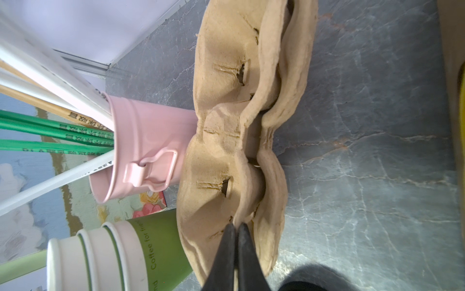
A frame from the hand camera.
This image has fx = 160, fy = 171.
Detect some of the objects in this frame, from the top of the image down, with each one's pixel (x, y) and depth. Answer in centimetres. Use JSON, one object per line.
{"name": "pink metal bucket", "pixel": [151, 140], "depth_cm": 13.7}
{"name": "green paper cup", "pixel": [150, 250], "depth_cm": 14.3}
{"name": "green paper cup", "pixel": [103, 260], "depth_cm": 12.1}
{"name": "green paper cup", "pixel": [67, 269], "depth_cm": 11.0}

